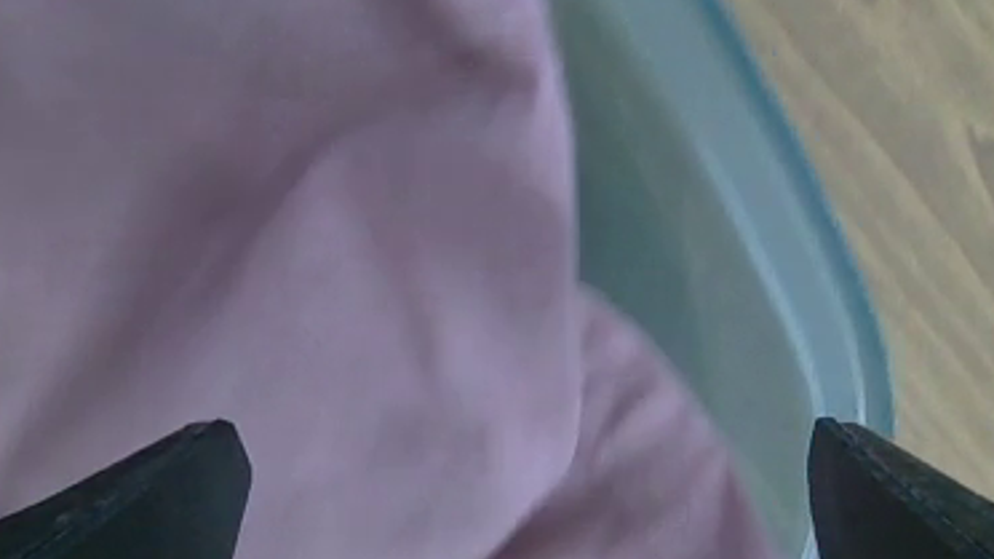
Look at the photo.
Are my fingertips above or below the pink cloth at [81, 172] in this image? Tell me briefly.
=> In the image, the fingertips are below the pink cloth at [81, 172].
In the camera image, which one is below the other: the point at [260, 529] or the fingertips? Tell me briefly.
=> The point at [260, 529] appears below the fingertips in the camera image.
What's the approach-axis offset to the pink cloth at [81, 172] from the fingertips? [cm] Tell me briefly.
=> Roughly 6.0 cm ahead of the tips.
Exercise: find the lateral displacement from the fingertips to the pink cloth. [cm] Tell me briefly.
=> 8.2 cm to the left, approximately.
